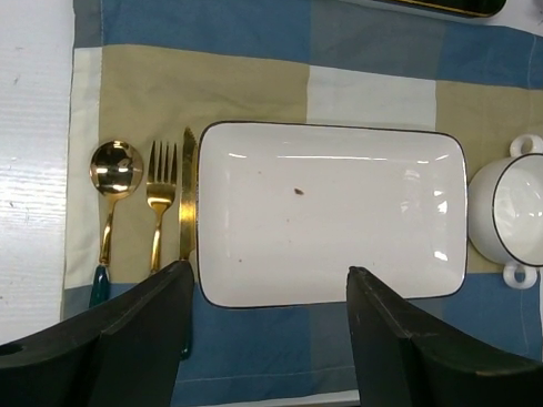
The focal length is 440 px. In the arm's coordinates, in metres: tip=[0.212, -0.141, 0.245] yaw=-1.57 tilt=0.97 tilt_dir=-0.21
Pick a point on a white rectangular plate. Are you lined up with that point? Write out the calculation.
White rectangular plate: at (373, 165)
Going straight down, the gripper lands at: (202, 258)
Offset right in the image ≈ 0.157 m
Offset up in the image ≈ 0.086 m
Image right, in the arm's axes = (cos(yaw), sin(yaw)) = (cos(-1.57), sin(-1.57)) = (0.001, -1.000)
Image up, in the arm's axes = (-sin(yaw), cos(yaw)) = (1.000, 0.001)
Move = offset right · image right + offset up · image up = 0.157 · (0.001, -1.000) + 0.086 · (1.000, 0.001) = (0.086, -0.157) m
Goal = tip + move = (0.212, -0.141) + (0.086, -0.157) = (0.298, -0.298) m
Length of the move = √(0.086² + (-0.157)²) = 0.179 m
Lined up (within 0.02 m)? 0.179 ≥ 0.02, so no
